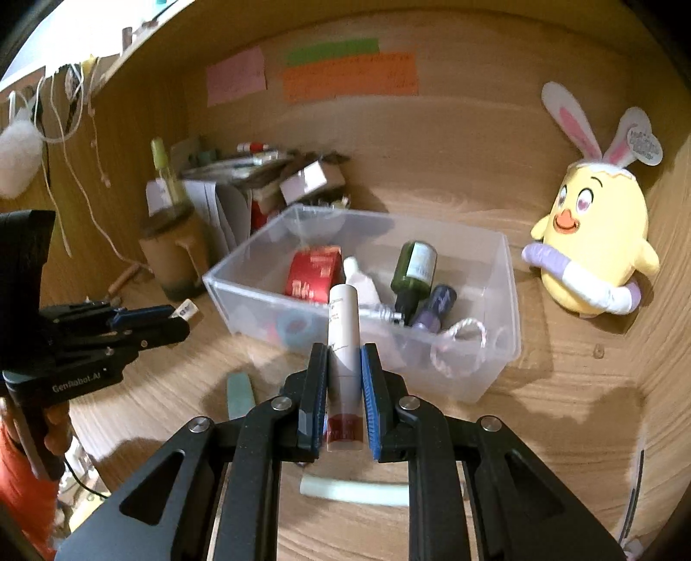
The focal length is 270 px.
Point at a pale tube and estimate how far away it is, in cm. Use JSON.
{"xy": [344, 429], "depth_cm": 9.5}
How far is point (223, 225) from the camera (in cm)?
32.9
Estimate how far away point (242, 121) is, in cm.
39.1
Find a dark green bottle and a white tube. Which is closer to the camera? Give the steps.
Dark green bottle: at (411, 283), depth ≈ 25.0 cm
White tube: at (346, 491), depth ≈ 13.4 cm
Depths: 13.4 < 25.0
Answer: white tube
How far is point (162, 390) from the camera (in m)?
0.21
